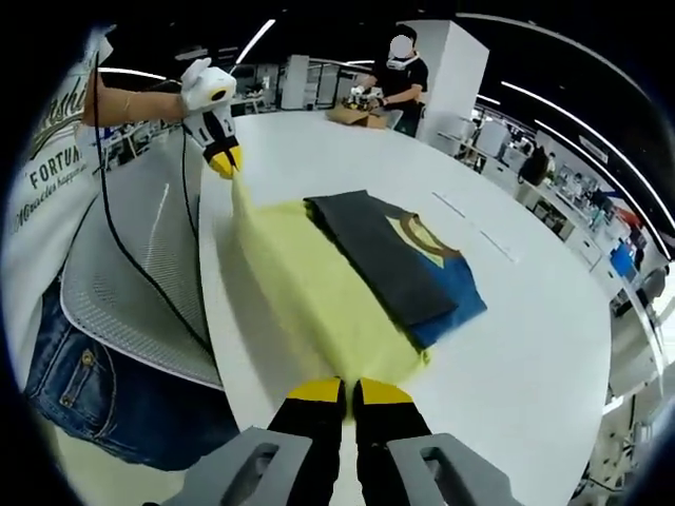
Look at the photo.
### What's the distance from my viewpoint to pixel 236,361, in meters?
about 0.196 metres

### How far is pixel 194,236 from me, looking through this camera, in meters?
about 0.320 metres

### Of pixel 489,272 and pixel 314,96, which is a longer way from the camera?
pixel 314,96

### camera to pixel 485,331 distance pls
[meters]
about 0.256 metres

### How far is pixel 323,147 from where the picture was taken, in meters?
about 0.696 metres

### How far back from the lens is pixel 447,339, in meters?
about 0.243 metres

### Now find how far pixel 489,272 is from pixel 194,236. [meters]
about 0.537 metres

